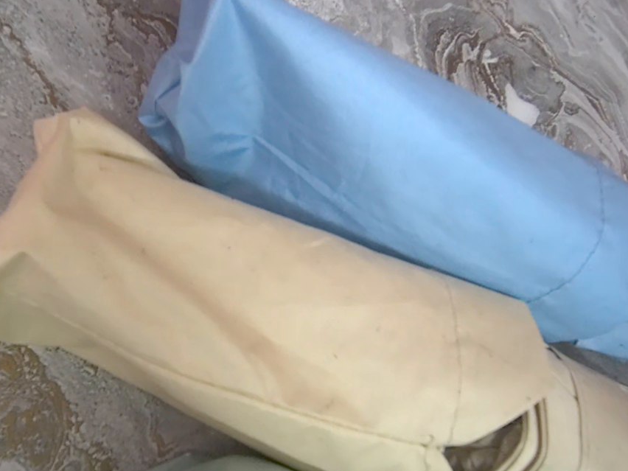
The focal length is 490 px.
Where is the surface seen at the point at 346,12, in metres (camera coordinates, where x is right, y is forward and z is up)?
(0.010, 0.222, 0.085)

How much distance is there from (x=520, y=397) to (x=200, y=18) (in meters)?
0.126

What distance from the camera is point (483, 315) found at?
0.151 meters

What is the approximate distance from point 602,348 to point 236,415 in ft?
0.482

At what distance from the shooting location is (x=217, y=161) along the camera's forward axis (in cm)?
15.2

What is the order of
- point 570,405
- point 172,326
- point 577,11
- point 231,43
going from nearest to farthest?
point 172,326 → point 231,43 → point 570,405 → point 577,11

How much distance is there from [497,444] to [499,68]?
0.538 feet

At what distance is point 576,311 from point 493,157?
0.057 meters

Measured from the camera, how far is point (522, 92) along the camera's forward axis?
0.266m

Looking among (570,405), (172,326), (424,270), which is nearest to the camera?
(172,326)

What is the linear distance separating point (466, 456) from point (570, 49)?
208 millimetres

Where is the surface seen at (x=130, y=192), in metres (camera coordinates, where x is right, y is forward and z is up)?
(-0.043, 0.110, 0.009)

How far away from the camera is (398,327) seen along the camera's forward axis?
134 mm

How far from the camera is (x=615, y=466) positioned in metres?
0.172

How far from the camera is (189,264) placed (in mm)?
112

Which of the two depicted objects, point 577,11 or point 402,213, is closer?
point 402,213

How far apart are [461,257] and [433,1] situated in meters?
0.131

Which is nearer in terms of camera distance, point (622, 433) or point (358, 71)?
point (358, 71)

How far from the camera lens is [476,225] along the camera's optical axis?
0.160 meters

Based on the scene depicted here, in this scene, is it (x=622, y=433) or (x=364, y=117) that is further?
(x=622, y=433)

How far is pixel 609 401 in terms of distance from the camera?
7.25 inches

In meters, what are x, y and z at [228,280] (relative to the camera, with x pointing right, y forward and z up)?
(-0.021, 0.115, -0.010)

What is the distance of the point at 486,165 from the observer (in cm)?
15.5
